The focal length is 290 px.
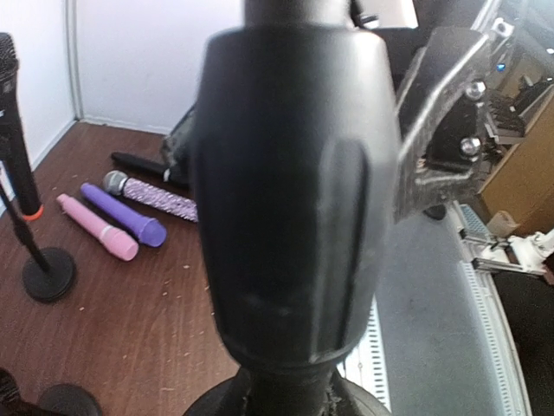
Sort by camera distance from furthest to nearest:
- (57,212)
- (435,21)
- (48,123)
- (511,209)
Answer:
(511,209), (48,123), (57,212), (435,21)

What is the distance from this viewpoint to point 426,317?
0.57m

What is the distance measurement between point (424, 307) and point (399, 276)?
9.2 centimetres

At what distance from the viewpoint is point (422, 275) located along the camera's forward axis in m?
0.65

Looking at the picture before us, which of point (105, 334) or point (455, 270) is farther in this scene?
point (455, 270)

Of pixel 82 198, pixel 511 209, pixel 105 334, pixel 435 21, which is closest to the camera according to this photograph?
pixel 435 21

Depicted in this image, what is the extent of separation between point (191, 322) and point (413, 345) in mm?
426

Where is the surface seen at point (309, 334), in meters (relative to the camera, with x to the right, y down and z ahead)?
(0.005, 0.022, 0.051)

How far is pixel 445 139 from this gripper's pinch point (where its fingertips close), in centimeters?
10.0

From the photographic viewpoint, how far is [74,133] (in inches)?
25.50

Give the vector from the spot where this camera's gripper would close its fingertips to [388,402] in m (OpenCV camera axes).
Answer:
(0.181, 0.274, 0.329)

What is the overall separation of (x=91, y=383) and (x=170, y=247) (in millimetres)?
287

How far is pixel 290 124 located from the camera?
1.52 inches

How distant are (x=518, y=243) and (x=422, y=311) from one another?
59.1 cm

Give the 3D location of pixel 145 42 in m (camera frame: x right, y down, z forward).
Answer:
(-0.355, -0.443, 0.596)

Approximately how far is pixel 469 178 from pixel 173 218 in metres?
0.56

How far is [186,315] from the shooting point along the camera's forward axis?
17.51 inches

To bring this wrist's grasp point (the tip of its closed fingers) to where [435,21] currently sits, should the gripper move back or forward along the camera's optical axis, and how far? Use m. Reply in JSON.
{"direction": "forward", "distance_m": 0.038}

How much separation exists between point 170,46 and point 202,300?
604mm

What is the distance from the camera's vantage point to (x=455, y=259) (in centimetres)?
72.1

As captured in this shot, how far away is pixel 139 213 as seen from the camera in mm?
507

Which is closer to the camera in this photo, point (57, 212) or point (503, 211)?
point (57, 212)

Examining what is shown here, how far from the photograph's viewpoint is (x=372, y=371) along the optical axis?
0.46 meters

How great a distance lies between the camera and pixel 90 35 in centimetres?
55.6

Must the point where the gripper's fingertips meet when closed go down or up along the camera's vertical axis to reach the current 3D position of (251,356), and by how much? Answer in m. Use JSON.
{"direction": "up", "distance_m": 0.024}

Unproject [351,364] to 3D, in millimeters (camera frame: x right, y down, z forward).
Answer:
(116, 259, 461)

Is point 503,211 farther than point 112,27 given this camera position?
Yes
